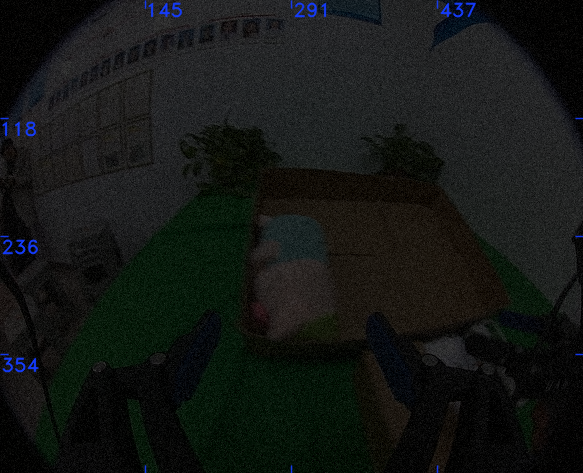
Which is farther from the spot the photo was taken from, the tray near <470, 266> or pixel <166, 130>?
Pixel <166, 130>.
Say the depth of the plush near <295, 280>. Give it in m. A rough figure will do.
Approx. 0.23 metres.
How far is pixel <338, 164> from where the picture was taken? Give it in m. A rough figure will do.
Approx. 1.25 metres.
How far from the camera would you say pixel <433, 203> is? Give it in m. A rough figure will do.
Approx. 0.49 metres.
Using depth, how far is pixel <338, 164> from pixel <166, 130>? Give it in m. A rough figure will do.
Approx. 1.09 metres.
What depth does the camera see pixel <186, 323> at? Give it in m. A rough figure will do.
Approx. 0.30 metres.
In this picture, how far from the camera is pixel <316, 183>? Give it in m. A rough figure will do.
Approx. 0.45 metres.
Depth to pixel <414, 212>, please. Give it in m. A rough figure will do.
Approx. 0.48 metres.
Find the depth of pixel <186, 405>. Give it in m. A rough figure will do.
Approx. 0.19 metres.
